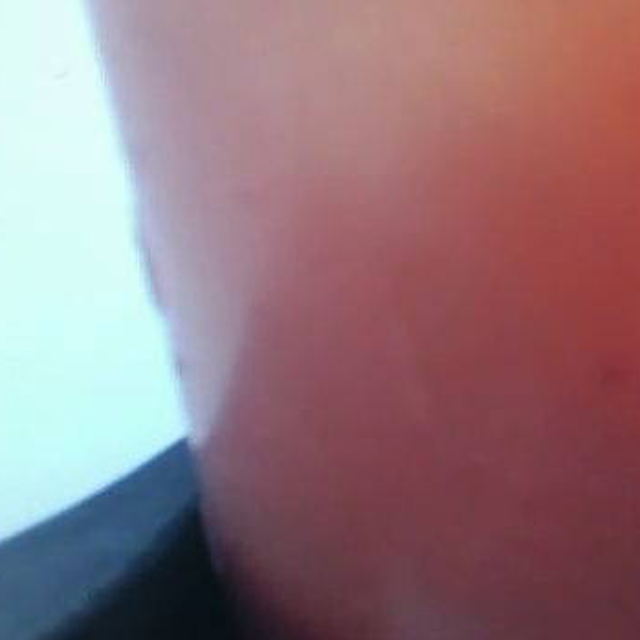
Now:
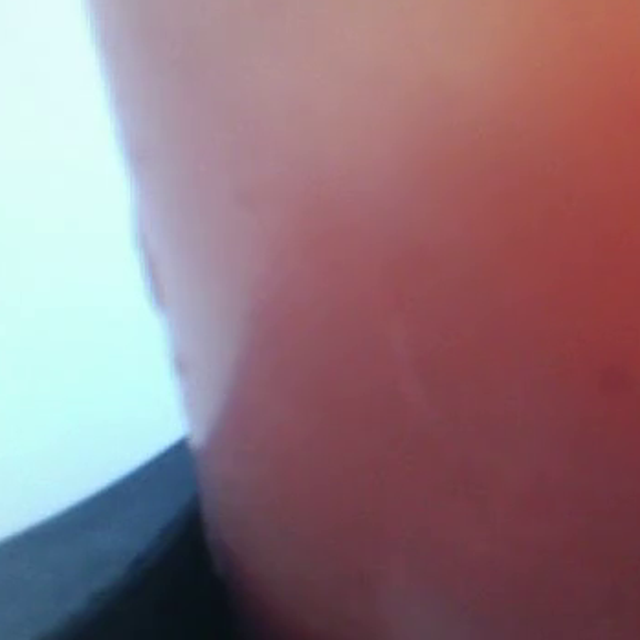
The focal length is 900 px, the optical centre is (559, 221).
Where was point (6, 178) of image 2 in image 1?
[96, 196]
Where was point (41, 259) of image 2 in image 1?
[126, 270]
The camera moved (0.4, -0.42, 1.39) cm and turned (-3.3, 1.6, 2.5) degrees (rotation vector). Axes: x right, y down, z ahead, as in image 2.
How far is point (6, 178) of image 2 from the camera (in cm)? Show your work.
Same point in image 1: (96, 196)
Lens distortion: too large to triangulate
Depth by eye ~ 19.7 cm
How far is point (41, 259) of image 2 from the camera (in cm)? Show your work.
Same point in image 1: (126, 270)
Lens distortion: too large to triangulate
Depth by eye ~ 18.3 cm
